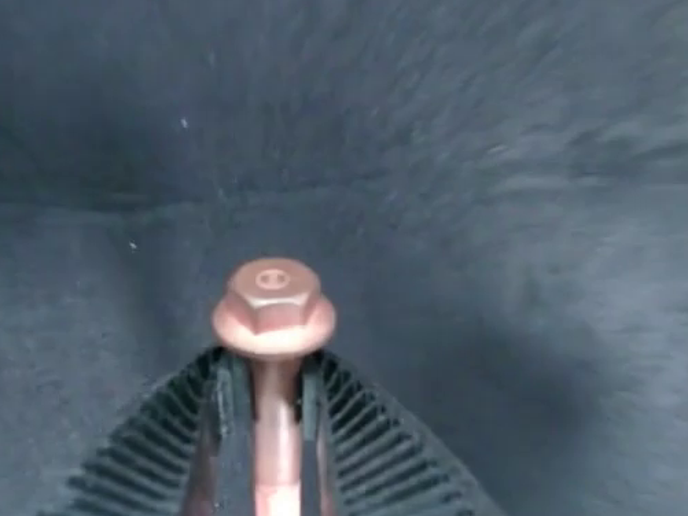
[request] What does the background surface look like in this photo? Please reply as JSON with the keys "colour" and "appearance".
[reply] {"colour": "dark blue-grey", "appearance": "blurry and mostly plain, with a few tiny pale specks"}
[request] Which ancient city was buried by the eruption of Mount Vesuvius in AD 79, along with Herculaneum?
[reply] Pompeii was buried by that eruption along with Herculaneum.
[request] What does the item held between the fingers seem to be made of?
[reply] It seems to be made of metal, with a coppery, pinkish finish.
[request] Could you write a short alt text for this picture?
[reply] A hex-headed flange bolt held upright between two black ribbed gripper fingers against a dark, blurry background.
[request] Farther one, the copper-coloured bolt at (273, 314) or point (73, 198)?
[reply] Point (73, 198).
